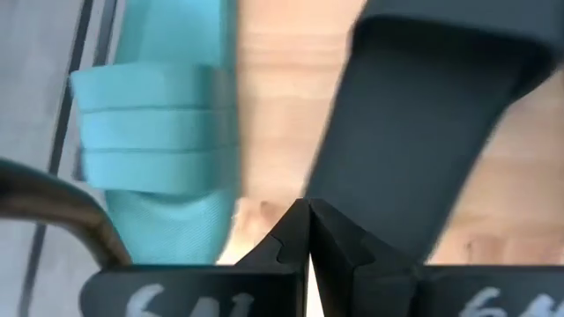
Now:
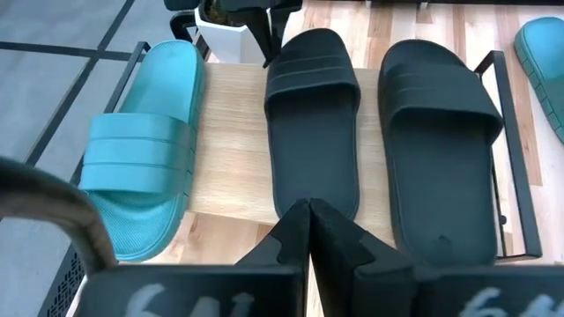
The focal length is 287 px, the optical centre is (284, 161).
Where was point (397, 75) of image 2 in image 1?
out of view
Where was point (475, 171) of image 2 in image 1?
out of view
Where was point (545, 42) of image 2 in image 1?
out of view
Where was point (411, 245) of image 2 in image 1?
out of view
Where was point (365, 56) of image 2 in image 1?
out of view
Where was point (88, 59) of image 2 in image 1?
out of view
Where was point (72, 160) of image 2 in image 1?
hidden
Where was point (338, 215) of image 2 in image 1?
on the gripper
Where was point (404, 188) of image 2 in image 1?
out of view
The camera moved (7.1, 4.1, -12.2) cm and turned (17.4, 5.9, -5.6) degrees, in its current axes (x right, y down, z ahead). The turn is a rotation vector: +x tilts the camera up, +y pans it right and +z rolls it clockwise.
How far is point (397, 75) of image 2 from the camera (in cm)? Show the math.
Match in image 1: out of view, so can't triangulate
Depth by eye ~ 27.3 cm
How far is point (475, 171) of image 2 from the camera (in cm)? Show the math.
Match in image 1: out of view, so can't triangulate
Depth by eye ~ 24.7 cm
